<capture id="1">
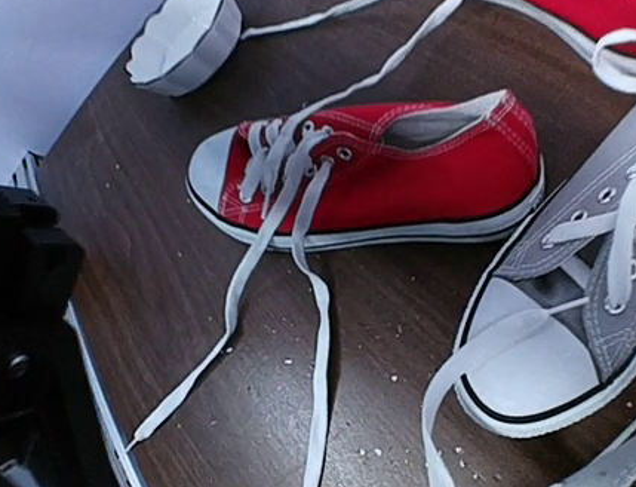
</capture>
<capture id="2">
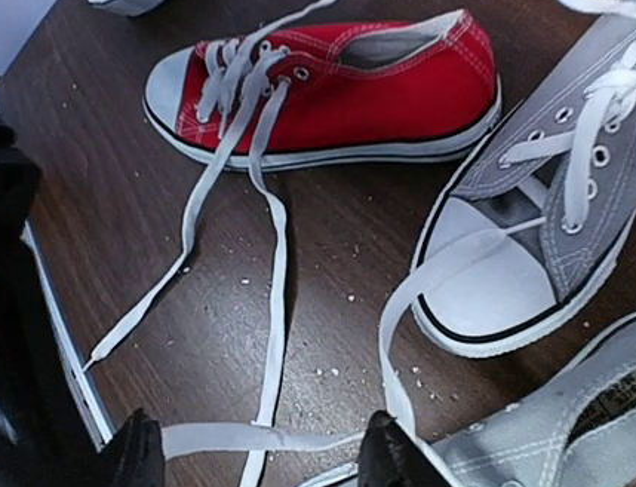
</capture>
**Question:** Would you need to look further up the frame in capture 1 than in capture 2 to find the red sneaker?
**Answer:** no

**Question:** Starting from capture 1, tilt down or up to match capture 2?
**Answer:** down

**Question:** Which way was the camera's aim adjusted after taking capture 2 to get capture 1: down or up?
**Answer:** up

